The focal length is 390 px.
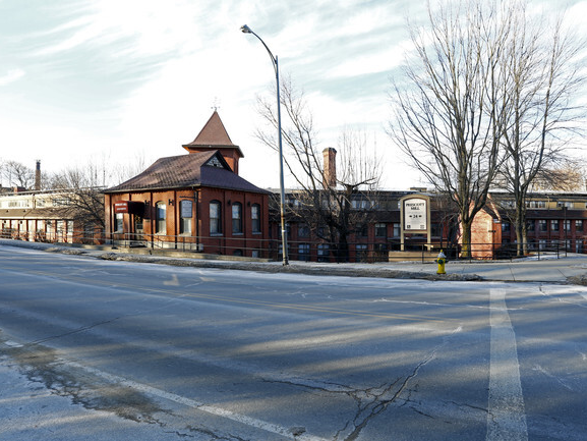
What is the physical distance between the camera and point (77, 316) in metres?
8.82

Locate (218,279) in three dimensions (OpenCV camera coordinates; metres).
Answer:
(-2.86, 2.24, 14.81)

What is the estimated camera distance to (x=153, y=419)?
408 centimetres

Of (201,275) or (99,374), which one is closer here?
(99,374)

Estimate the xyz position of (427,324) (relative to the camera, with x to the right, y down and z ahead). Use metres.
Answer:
(2.66, 2.06, 7.74)

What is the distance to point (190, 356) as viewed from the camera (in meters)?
6.00

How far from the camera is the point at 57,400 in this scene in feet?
15.0

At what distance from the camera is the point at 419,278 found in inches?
574

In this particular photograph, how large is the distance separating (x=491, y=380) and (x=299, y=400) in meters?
2.48

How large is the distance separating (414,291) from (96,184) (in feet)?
149

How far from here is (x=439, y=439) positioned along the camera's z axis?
11.8 feet

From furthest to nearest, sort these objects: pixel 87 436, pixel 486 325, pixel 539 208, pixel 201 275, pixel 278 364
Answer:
pixel 539 208
pixel 201 275
pixel 486 325
pixel 278 364
pixel 87 436

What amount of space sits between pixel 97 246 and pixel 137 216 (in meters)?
3.56

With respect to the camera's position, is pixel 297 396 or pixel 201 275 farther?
pixel 201 275

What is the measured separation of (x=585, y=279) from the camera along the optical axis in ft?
41.7

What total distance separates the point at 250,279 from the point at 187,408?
1057cm

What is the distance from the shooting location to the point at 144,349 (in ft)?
21.0

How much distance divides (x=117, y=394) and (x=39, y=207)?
60996 mm

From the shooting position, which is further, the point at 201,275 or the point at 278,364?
the point at 201,275

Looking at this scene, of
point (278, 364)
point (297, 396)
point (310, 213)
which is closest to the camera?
point (297, 396)

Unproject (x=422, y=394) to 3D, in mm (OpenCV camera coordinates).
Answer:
(1513, 2038, 4568)

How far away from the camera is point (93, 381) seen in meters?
5.12

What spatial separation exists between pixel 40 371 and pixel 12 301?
6310 millimetres
